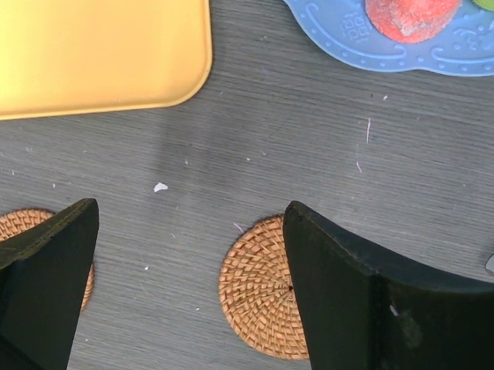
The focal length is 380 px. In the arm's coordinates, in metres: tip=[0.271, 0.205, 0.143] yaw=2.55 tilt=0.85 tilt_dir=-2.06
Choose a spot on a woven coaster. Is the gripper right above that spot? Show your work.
Woven coaster: at (256, 290)
Spot straight below the gripper: (212, 183)
Offset right in the image ≈ 0.032 m
Offset up in the image ≈ -0.078 m
Image right, in the arm's axes = (cos(yaw), sin(yaw)) = (cos(2.55), sin(2.55)) = (-0.830, 0.558)
Image up, in the arm's axes = (-sin(yaw), cos(yaw)) = (-0.558, -0.830)
Move = offset right · image right + offset up · image up = 0.032 · (-0.830, 0.558) + (-0.078) · (-0.558, -0.830) = (0.017, 0.083) m
New position = tip + move = (0.271, 0.205) + (0.017, 0.083) = (0.288, 0.288) m
Distance to move = √(0.017² + 0.083²) = 0.085 m
Lined up (within 0.02 m)? 0.085 ≥ 0.02, so no
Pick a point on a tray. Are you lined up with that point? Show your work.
Tray: at (61, 30)
Spot straight below the gripper: (212, 183)
Offset right in the image ≈ -0.110 m
Offset up in the image ≈ 0.113 m
Image right, in the arm's axes = (cos(yaw), sin(yaw)) = (cos(2.55), sin(2.55)) = (-0.830, 0.558)
Image up, in the arm's axes = (-sin(yaw), cos(yaw)) = (-0.558, -0.830)
Move = offset right · image right + offset up · image up = -0.110 · (-0.830, 0.558) + 0.113 · (-0.558, -0.830) = (0.028, -0.155) m
New position = tip + move = (0.271, 0.205) + (0.028, -0.155) = (0.299, 0.050) m
Distance to move = √(0.028² + (-0.155)²) = 0.158 m
Lined up (within 0.02 m)? 0.158 ≥ 0.02, so no
